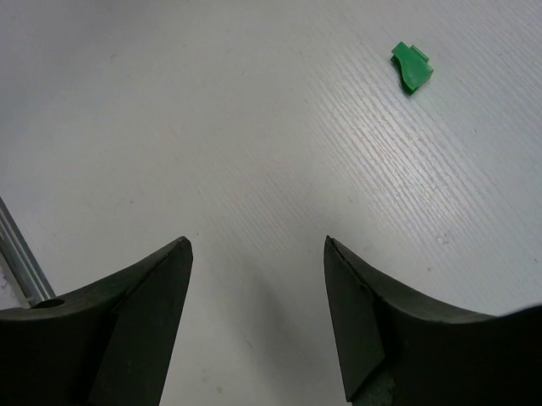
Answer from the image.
How far is the green fragment located at x=411, y=61 from where the fingertips are? Give it in cm. 18.3 cm
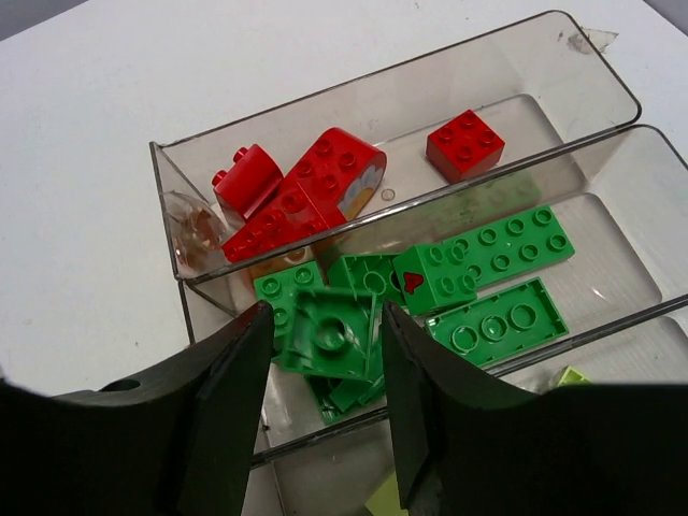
How far is the green fragment located at x=512, y=321 from where the fingertips are? Give it in cm. 11.0 cm
